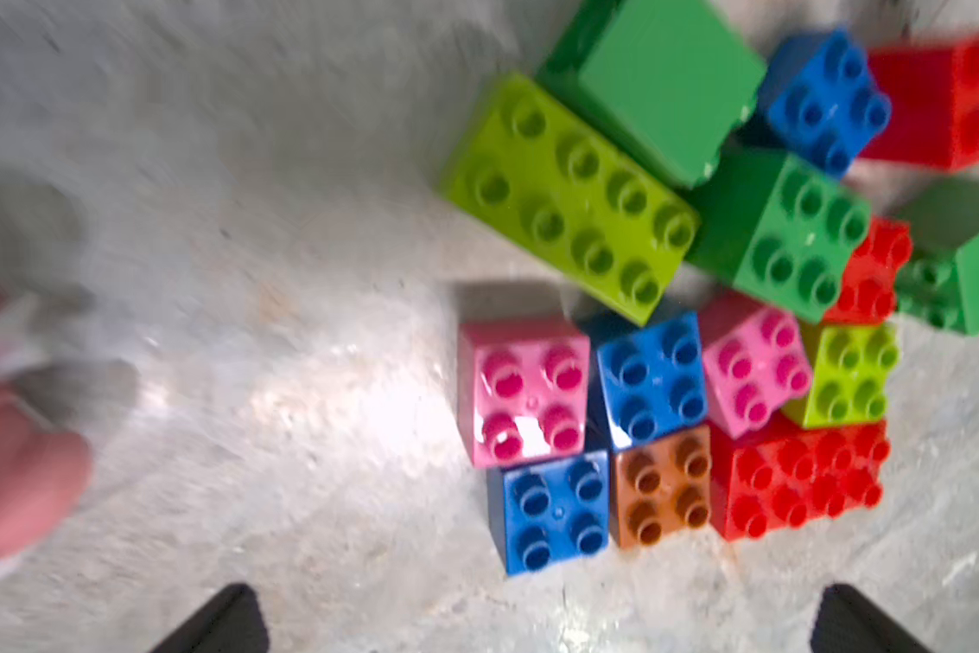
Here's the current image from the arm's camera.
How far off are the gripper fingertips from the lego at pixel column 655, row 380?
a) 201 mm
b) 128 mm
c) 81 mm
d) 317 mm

c

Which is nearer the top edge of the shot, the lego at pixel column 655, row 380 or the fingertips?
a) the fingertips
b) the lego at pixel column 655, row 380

b

